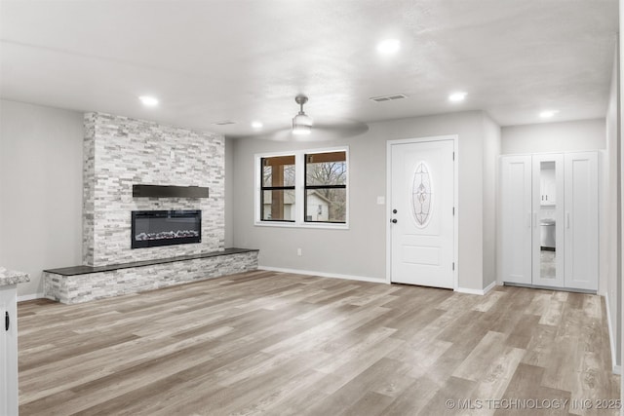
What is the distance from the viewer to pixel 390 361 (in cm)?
315

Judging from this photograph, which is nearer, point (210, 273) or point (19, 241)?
point (19, 241)

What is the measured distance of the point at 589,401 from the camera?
2.52 m

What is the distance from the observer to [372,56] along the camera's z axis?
3479 mm

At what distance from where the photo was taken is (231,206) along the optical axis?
805cm

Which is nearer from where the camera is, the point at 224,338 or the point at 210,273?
the point at 224,338

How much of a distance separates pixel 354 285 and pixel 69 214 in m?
3.96

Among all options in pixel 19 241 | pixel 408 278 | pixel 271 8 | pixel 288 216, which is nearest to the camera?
pixel 271 8

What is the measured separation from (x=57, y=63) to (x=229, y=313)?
9.36 ft

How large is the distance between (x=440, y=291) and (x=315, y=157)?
295 centimetres

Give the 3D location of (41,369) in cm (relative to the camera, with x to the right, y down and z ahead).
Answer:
(-190, 114, 300)

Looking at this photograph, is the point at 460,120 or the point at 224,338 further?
the point at 460,120

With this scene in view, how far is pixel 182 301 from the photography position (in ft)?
16.8

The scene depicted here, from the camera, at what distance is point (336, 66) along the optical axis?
3709 millimetres

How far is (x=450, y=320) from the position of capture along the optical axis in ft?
14.0

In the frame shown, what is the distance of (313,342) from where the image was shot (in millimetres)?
3604

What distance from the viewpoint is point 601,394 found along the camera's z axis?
2621mm

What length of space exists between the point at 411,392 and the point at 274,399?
85 cm

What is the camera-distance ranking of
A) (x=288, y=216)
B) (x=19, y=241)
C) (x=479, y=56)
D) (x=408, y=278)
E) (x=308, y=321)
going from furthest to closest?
(x=288, y=216)
(x=408, y=278)
(x=19, y=241)
(x=308, y=321)
(x=479, y=56)

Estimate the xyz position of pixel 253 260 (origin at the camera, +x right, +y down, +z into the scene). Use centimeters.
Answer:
(-102, 93, 752)

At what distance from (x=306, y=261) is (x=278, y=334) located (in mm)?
3349

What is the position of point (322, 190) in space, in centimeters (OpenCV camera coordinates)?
(17, -29, 712)

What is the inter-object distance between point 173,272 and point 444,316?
3799mm
